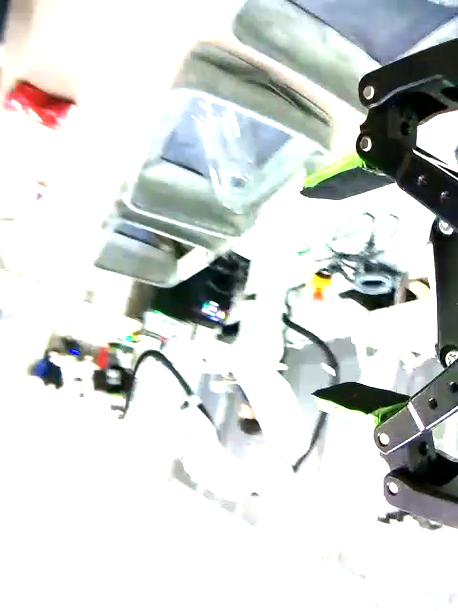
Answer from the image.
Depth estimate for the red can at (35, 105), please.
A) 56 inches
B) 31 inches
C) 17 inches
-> C
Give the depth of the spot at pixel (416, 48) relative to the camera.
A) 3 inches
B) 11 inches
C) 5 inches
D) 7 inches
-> B
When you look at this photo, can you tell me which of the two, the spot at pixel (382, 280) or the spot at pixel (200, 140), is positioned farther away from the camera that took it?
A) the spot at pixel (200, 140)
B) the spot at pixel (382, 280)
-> B
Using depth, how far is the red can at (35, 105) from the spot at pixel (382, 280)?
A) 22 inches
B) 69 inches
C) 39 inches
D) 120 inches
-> C
